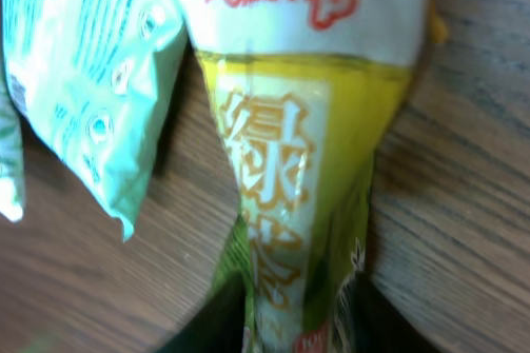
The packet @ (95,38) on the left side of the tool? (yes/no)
Yes.

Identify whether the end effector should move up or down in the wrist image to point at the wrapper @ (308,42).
Up.

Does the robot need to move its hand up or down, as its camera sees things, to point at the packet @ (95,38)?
Up.

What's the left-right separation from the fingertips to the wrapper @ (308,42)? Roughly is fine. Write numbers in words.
Right two millimetres.

